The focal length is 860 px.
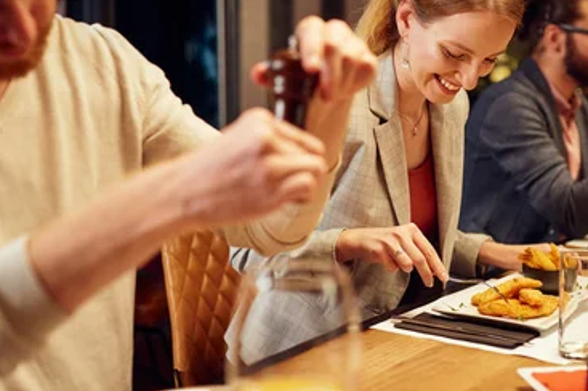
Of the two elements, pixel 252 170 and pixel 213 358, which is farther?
pixel 213 358

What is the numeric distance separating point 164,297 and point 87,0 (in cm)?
180

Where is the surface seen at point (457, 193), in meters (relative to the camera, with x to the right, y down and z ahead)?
(0.40, -0.01, 2.13)

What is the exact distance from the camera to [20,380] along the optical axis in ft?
3.92

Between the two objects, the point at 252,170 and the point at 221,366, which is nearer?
the point at 252,170

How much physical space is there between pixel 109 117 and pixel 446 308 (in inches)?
28.1

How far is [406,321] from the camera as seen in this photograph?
1502mm

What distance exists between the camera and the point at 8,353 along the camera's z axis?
2.83 ft

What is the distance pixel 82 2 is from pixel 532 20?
2.30 m

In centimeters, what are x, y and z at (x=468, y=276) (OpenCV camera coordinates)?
(44, 21, 219)

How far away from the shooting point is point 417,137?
2126 mm

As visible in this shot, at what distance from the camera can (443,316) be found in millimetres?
1541

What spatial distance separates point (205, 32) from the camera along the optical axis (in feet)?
14.0

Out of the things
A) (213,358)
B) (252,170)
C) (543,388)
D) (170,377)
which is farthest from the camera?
(170,377)

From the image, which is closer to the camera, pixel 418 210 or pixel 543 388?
pixel 543 388

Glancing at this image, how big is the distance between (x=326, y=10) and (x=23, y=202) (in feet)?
10.8

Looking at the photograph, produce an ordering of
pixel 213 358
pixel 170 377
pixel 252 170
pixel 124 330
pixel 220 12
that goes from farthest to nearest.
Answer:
pixel 220 12 → pixel 170 377 → pixel 213 358 → pixel 124 330 → pixel 252 170

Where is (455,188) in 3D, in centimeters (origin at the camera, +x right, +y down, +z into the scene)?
(40, -2, 213)

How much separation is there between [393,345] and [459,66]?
0.81m

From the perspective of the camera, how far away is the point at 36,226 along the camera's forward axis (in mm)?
1223

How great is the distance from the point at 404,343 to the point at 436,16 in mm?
869

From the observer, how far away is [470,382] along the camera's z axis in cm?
123

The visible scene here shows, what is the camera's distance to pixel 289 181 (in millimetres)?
834
